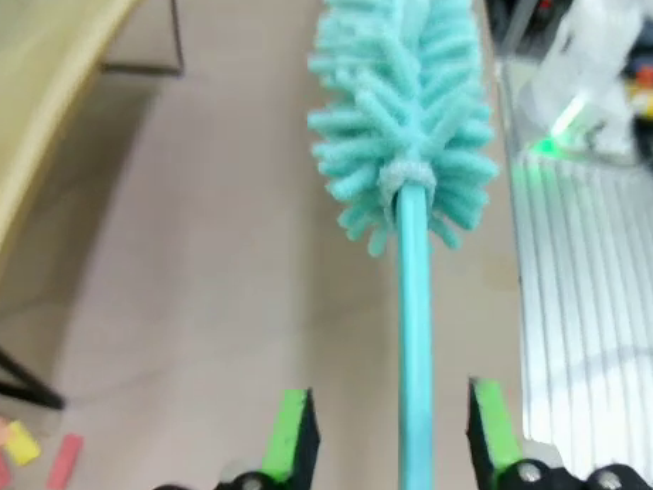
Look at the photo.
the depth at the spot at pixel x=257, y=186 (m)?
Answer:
0.508 metres from the camera.
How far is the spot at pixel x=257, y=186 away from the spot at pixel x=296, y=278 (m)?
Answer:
It's about 0.109 metres.
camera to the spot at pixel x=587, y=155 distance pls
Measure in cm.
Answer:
77.6 centimetres from the camera.
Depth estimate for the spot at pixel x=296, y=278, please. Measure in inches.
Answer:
The camera is 18.1 inches from the spot at pixel x=296, y=278.
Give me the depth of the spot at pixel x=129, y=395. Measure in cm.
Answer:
Somewhere near 38.8 centimetres.
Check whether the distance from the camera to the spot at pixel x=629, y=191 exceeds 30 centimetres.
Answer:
Yes.
